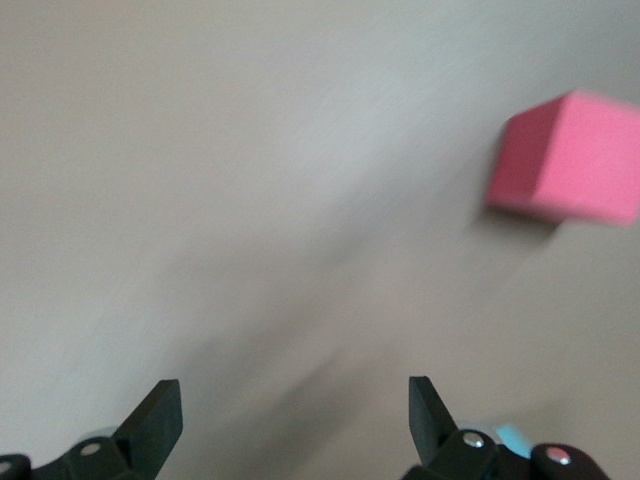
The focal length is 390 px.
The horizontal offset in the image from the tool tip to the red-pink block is 154 millimetres to the right.
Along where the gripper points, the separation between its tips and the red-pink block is 67 millimetres.
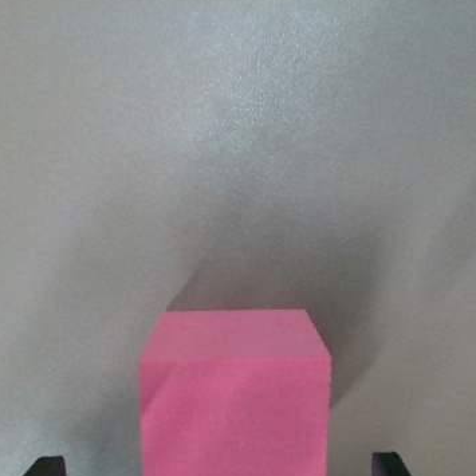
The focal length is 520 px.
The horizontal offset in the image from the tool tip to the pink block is 5 millimetres to the right.
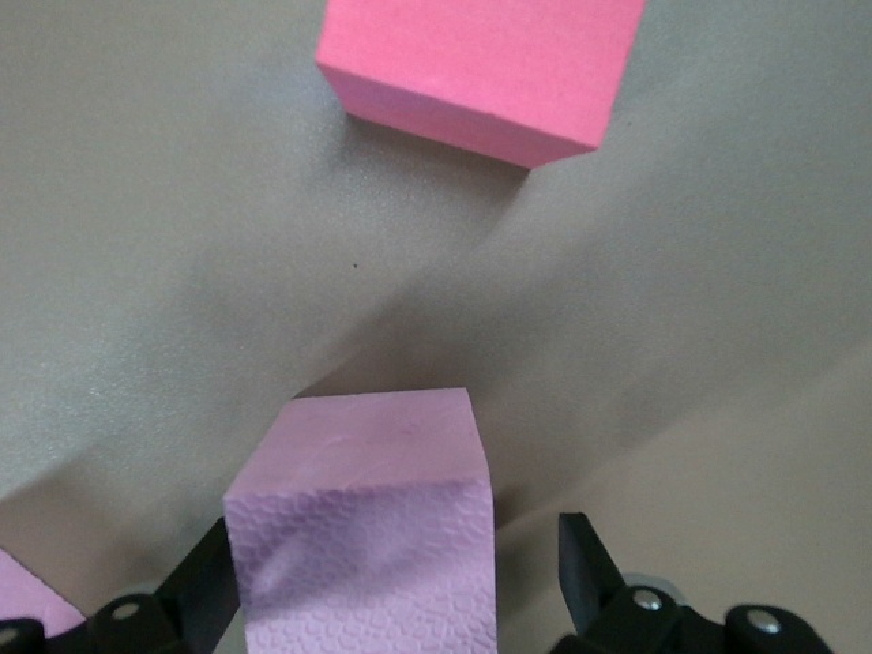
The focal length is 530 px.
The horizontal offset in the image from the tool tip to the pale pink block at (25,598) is 131 millimetres to the left.
